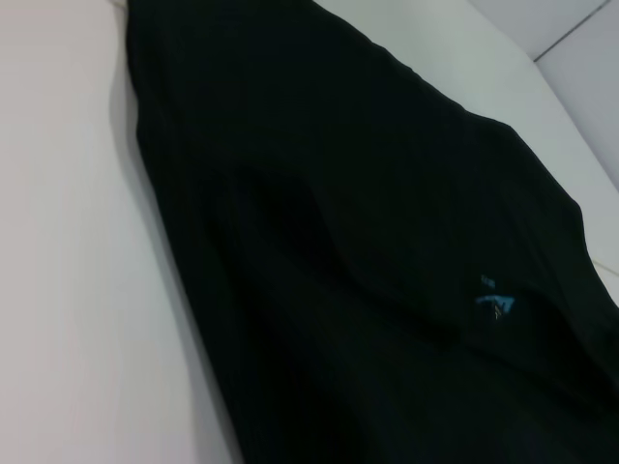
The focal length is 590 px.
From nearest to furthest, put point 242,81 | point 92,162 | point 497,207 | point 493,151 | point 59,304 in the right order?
point 59,304, point 92,162, point 242,81, point 497,207, point 493,151

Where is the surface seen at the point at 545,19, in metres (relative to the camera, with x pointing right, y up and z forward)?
(0.435, 0.389, 1.070)

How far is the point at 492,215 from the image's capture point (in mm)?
483

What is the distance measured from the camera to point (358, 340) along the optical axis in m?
0.254

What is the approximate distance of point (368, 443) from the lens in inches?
8.47

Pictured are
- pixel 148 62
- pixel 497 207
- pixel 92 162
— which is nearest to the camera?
pixel 92 162

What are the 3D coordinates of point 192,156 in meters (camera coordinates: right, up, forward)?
(-0.047, 0.034, 0.254)

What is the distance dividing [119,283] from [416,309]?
0.166 metres

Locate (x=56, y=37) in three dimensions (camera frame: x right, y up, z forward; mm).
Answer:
(-105, 85, 254)

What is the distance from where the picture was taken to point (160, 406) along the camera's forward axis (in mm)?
186

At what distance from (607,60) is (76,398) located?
43.87 inches

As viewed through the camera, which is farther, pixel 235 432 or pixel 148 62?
pixel 148 62

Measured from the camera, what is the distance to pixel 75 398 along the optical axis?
0.169 m

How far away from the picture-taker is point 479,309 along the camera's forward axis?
1.216 feet

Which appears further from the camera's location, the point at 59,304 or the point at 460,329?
the point at 460,329

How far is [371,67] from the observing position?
0.484 meters

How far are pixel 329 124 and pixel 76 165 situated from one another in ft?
0.653

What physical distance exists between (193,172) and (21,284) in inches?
3.52

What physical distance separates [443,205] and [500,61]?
0.572m

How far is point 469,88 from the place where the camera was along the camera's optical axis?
69.0cm

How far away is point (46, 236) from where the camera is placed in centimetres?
19.4

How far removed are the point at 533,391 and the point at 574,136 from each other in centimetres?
71.9

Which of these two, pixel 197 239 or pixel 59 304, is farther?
pixel 197 239
